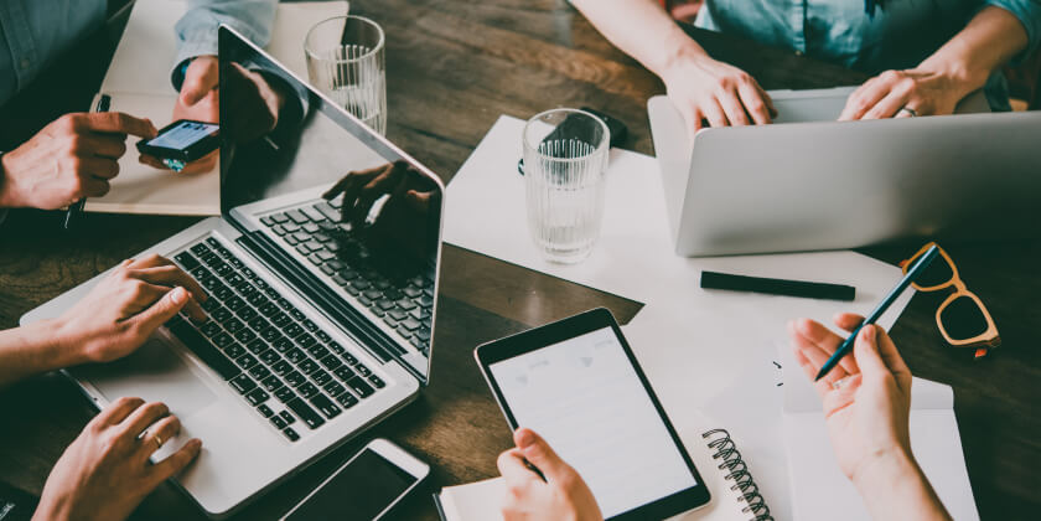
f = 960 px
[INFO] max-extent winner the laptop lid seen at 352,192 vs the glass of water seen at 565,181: The laptop lid.
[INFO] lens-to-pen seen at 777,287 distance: 34.4 in.
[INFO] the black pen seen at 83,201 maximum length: 5.3 in.
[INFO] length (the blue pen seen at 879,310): 5.2 in.
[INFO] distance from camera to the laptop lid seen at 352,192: 30.8 in.
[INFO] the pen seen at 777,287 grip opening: 0.5 in.
